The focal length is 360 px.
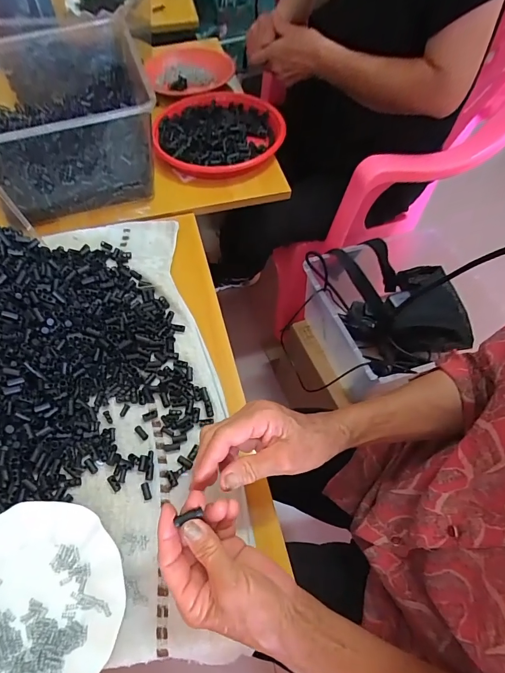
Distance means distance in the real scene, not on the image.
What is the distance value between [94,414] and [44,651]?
24.4 centimetres

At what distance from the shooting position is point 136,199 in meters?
0.642

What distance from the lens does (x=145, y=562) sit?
0.322 m

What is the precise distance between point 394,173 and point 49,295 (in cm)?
62.5

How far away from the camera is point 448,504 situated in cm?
32.8

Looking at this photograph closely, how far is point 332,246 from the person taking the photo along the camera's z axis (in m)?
0.872

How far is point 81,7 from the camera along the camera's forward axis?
3.476ft

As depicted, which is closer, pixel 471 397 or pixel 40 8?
pixel 471 397

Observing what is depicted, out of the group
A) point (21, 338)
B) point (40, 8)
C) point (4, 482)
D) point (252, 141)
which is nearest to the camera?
point (4, 482)

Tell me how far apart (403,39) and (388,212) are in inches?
11.04

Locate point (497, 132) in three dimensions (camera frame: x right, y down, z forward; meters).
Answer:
(0.414, -0.332, 0.790)

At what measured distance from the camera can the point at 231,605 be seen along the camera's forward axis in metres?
0.226

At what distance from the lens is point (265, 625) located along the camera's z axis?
227mm

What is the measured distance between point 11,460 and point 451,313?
2.566ft

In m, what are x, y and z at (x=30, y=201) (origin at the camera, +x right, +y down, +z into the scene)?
(-0.360, -0.204, 0.578)

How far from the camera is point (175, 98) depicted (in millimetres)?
838

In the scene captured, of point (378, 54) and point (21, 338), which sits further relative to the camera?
point (378, 54)

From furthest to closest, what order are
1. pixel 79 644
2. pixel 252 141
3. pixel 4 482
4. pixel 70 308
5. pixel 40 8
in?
pixel 40 8, pixel 252 141, pixel 70 308, pixel 4 482, pixel 79 644

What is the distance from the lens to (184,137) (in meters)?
0.721

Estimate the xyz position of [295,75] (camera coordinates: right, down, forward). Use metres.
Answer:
(0.064, -0.462, 0.797)

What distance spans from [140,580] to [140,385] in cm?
22.5

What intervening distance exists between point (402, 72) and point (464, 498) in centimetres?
71.6
